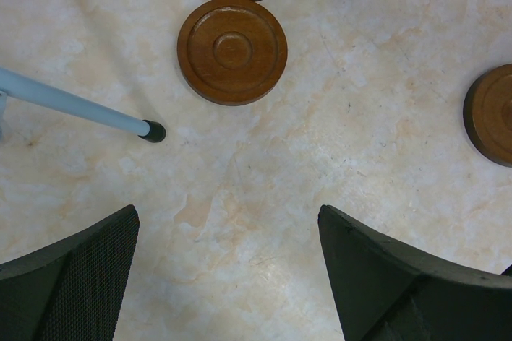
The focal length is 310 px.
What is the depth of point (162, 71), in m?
0.313
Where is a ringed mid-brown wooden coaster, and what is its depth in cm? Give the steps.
Location: (232, 40)
Opposite edges: (177, 52), (286, 52)
Apparent size = 286 - 177 = 109 px
True size: about 10.9 cm
Depth = focal length * true size / apparent size = 310 * 10.9 / 109 = 31.0 cm
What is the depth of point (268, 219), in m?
0.307
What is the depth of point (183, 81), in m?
0.313
